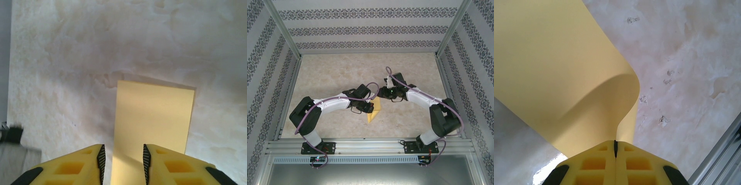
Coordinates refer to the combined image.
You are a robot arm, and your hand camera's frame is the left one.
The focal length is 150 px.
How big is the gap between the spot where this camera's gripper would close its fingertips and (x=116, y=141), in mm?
131

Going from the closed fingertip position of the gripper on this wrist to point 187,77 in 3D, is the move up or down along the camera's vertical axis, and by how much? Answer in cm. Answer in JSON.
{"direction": "up", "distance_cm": 5.3}

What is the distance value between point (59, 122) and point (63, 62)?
0.13 m

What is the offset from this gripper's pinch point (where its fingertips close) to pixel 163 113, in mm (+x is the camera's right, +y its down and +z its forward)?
(45, -14, 80)

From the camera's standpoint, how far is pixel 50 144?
352mm

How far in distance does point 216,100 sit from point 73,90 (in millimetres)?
235

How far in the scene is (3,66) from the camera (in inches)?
22.50

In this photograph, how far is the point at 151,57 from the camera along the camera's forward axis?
0.592ft

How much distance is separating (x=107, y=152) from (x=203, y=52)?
186 millimetres

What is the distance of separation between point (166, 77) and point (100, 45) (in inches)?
4.83

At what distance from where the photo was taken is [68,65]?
29.6 centimetres

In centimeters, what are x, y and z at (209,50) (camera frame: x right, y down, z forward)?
(8.1, -4.1, 14.1)

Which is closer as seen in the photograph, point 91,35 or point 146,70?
point 146,70

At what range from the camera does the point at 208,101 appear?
0.469 feet

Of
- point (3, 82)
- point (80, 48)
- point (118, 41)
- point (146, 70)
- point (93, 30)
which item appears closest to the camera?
point (146, 70)

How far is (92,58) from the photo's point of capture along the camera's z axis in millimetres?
249

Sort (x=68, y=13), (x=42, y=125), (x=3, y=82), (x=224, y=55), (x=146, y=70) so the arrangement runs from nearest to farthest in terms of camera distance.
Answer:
(x=224, y=55)
(x=146, y=70)
(x=68, y=13)
(x=42, y=125)
(x=3, y=82)

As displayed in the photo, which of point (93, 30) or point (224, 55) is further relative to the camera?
point (93, 30)

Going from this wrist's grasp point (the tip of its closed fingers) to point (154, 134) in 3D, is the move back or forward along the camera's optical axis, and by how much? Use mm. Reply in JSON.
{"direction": "forward", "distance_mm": 87}

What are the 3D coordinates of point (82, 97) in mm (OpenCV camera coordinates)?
(-72, 5, 268)

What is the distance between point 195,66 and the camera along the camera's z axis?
0.15m

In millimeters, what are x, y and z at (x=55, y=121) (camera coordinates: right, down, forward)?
(-151, 59, 334)

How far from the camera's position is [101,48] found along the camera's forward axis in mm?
235

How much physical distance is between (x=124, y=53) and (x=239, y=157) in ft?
0.54

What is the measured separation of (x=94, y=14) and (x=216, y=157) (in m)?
0.25

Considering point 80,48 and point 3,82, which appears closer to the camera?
point 80,48

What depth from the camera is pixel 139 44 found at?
191 millimetres
